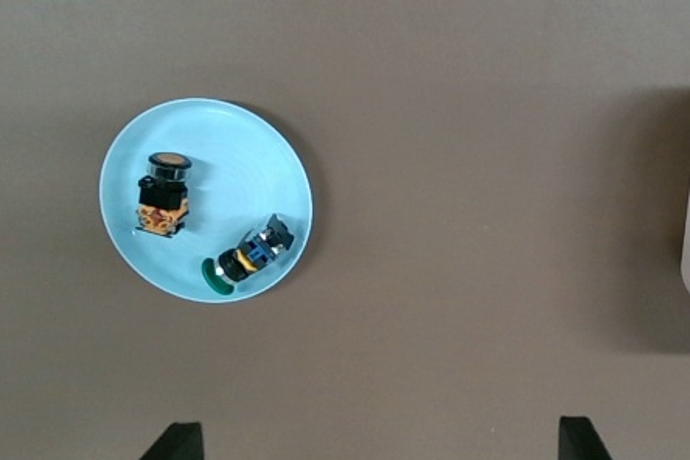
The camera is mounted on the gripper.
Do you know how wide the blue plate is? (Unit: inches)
7.3 inches
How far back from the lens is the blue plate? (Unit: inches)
21.0 inches
